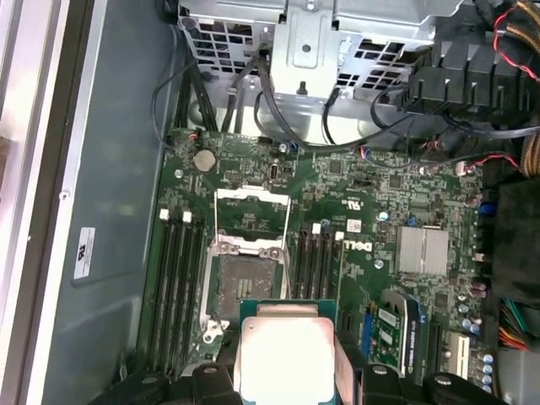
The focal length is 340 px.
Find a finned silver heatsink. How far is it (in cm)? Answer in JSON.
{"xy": [422, 250], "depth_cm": 30.0}
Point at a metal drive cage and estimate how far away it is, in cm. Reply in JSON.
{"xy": [308, 43], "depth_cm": 24.0}
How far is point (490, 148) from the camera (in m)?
0.30
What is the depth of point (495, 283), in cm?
27.9
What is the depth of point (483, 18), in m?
0.24
